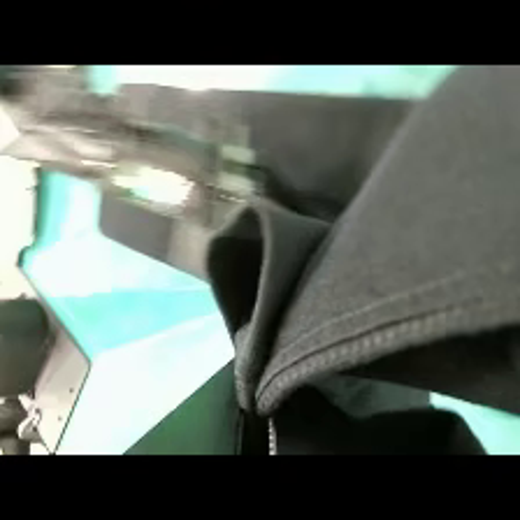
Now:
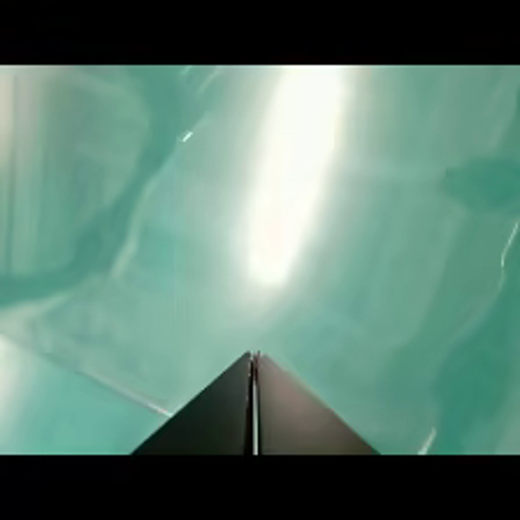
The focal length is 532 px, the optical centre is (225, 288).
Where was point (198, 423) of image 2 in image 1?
on the gripper
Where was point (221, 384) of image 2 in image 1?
on the gripper
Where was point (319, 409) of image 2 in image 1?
on the gripper
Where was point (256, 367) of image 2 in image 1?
on the gripper
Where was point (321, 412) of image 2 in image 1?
on the gripper
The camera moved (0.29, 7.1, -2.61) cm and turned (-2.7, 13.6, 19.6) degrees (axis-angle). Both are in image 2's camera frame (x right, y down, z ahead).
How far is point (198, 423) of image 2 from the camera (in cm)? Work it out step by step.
Match in image 1: it moves with the camera, so can't triangulate
Estimated depth ≈ 11.7 cm
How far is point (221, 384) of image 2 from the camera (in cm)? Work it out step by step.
Match in image 1: it moves with the camera, so can't triangulate
Estimated depth ≈ 14.1 cm
